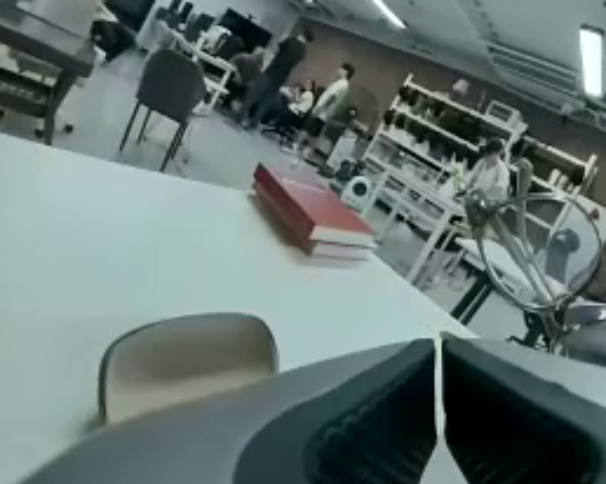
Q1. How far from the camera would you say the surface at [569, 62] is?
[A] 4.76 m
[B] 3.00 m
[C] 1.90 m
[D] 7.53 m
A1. B

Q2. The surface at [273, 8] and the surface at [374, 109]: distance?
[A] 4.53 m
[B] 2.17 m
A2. B

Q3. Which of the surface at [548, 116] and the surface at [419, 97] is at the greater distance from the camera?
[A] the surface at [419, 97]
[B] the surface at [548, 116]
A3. A

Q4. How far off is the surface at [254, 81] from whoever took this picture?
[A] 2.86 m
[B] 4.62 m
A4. B

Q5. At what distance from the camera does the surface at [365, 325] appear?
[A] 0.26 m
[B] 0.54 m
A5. B

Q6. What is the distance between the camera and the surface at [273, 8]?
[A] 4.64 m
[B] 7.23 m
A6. A

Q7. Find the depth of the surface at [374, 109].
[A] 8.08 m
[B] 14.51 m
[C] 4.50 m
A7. C

